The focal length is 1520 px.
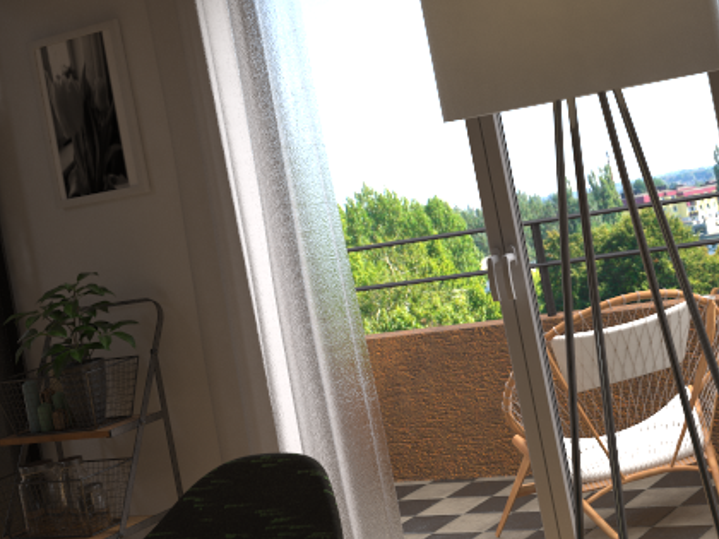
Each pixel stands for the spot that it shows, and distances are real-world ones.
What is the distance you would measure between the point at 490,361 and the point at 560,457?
35 centimetres

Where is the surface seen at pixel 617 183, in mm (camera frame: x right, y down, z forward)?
(737, -243, 4310)

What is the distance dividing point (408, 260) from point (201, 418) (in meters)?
0.88

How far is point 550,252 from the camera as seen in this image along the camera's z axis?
448cm

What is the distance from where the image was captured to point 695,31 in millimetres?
2168

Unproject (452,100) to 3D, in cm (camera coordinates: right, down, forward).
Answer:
(14, -25, 227)

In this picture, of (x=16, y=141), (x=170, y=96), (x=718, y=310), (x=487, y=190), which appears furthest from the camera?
(x=16, y=141)

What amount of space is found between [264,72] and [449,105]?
242 centimetres

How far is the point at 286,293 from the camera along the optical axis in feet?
15.3

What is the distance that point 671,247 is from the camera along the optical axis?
2306 mm

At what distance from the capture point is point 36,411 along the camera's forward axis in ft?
16.5

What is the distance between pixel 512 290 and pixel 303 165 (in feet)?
2.40

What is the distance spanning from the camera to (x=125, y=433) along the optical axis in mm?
5255

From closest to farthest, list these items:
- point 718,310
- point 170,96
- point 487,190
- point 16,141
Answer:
point 718,310, point 487,190, point 170,96, point 16,141

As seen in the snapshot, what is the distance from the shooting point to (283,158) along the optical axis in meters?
4.60

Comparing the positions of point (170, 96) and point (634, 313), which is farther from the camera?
point (170, 96)

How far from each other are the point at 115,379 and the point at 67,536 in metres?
0.61

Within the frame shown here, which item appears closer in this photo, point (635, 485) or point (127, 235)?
point (635, 485)

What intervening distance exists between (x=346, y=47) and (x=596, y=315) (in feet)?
8.60

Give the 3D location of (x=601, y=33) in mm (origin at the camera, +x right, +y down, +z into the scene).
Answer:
(343, -333, 2115)

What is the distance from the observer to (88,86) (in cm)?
507

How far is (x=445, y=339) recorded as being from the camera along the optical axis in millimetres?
4738

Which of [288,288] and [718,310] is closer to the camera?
[718,310]
